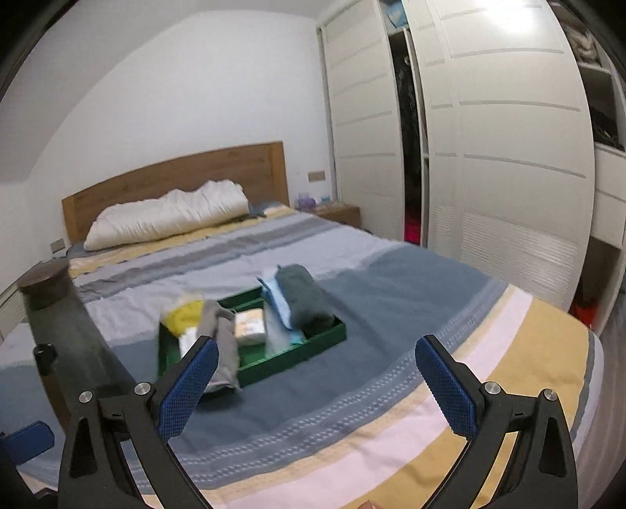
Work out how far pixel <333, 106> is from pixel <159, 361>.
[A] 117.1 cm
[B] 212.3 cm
[B]
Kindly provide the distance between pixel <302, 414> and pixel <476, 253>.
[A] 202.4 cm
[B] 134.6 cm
[B]
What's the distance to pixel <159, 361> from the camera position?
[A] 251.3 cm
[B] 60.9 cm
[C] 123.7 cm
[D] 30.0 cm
[D]
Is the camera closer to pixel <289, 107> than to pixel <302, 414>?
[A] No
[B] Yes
[A]
